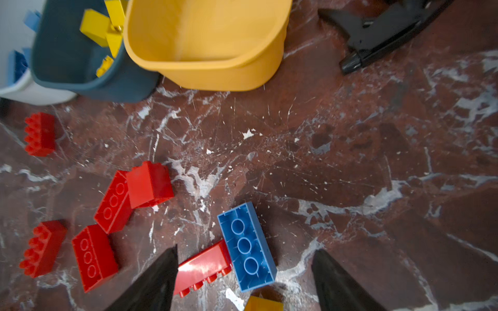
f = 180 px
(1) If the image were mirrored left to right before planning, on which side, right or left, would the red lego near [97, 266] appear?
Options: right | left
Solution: right
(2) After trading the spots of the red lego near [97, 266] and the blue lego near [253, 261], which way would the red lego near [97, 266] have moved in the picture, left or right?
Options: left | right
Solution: right
